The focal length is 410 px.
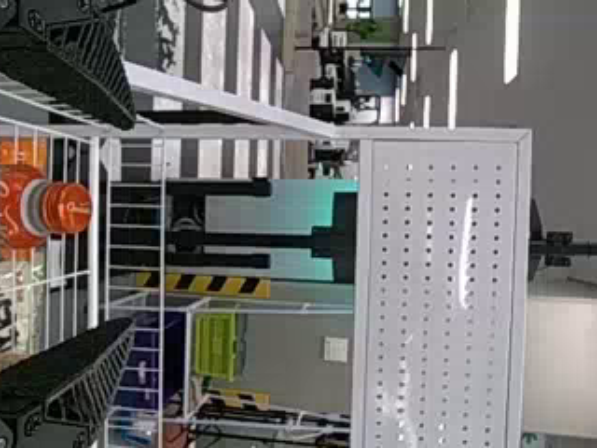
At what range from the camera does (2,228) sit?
280mm

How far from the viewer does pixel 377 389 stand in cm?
48.9

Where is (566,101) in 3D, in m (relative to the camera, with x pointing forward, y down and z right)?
(2.888, -0.876, 1.916)

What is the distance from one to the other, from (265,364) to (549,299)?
4.857ft

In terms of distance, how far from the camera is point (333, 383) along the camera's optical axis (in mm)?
2131

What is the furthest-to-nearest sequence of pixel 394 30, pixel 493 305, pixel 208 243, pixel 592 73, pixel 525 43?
pixel 394 30 > pixel 525 43 > pixel 592 73 > pixel 208 243 > pixel 493 305

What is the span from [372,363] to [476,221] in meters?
0.21

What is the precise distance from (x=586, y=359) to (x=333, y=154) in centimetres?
552.3

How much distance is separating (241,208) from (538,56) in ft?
9.49

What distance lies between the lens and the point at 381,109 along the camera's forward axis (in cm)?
701.5

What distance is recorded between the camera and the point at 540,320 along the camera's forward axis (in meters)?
1.99

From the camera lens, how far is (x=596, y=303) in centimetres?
196.1

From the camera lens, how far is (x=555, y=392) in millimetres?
1985

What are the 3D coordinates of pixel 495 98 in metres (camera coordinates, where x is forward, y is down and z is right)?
(4.158, -1.298, 2.026)

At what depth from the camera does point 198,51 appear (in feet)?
10.03

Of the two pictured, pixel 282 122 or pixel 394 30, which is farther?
pixel 394 30

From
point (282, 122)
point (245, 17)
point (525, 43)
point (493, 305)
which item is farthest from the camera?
point (245, 17)

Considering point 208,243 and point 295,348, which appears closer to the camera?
point 208,243

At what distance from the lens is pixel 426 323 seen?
481mm

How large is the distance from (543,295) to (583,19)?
6.911 ft

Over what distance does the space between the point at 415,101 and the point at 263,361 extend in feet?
19.54

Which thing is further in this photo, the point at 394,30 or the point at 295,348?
the point at 394,30

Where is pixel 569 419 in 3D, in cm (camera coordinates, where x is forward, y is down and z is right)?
(197.6, 95.4, 132.6)
